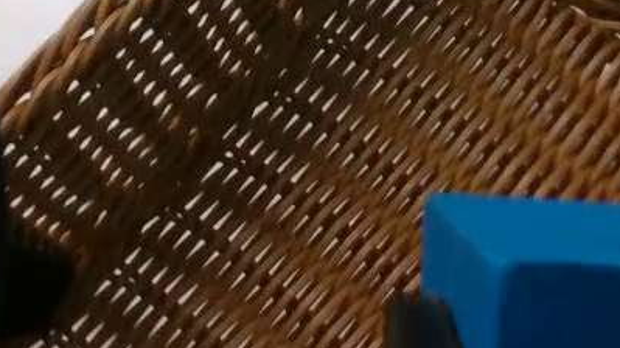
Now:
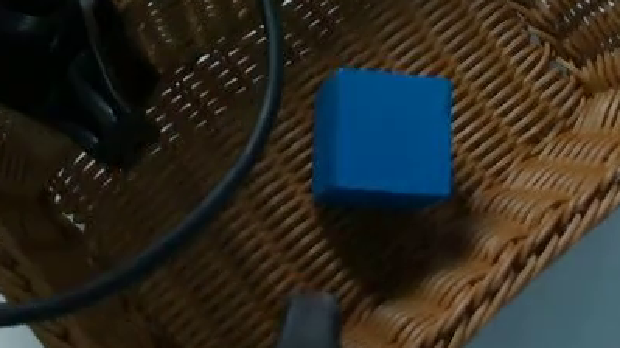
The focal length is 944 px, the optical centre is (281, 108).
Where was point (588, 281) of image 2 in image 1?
out of view
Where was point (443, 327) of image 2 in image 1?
out of view
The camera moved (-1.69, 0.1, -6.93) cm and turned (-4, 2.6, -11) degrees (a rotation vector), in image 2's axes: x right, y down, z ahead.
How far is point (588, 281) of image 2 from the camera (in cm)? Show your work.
Match in image 1: out of view, so can't triangulate
Depth ≈ 44.6 cm
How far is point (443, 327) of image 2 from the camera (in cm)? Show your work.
Match in image 1: out of view, so can't triangulate
Depth ≈ 36.3 cm
